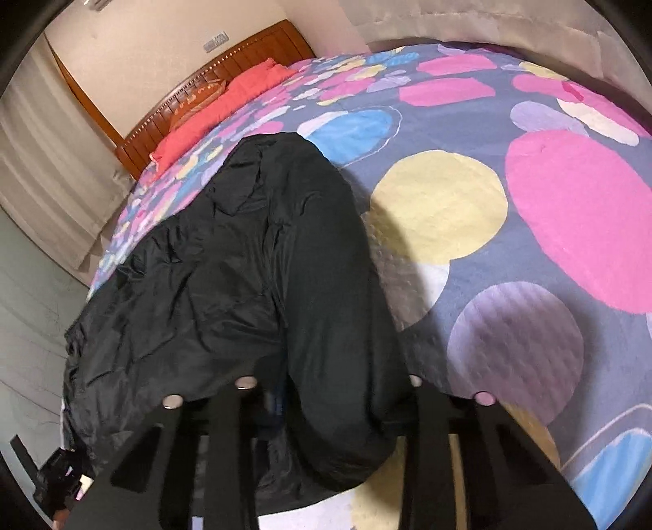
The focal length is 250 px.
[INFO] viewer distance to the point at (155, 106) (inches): 41
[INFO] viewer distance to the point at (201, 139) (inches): 36
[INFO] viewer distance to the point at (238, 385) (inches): 3
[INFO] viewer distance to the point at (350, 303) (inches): 4
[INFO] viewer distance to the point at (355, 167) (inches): 9
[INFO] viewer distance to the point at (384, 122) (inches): 10
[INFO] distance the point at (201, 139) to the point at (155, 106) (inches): 29
